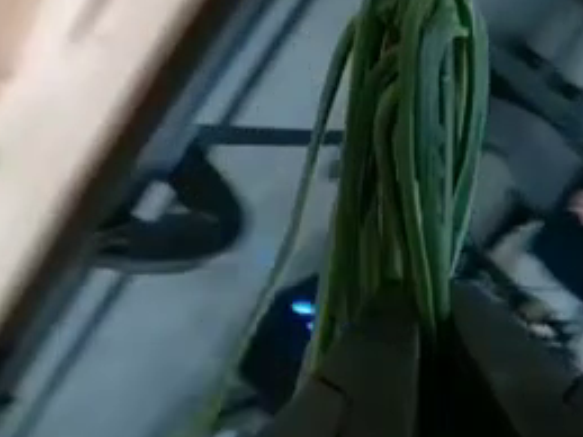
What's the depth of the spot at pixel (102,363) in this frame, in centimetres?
273 centimeters
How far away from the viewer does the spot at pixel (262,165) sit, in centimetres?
242 centimeters
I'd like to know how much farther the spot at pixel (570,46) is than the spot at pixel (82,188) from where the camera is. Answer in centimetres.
259 centimeters
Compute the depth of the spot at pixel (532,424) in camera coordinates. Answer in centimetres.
6 centimeters
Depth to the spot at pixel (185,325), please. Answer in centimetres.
299 centimeters
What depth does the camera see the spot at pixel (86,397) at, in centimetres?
286 centimeters
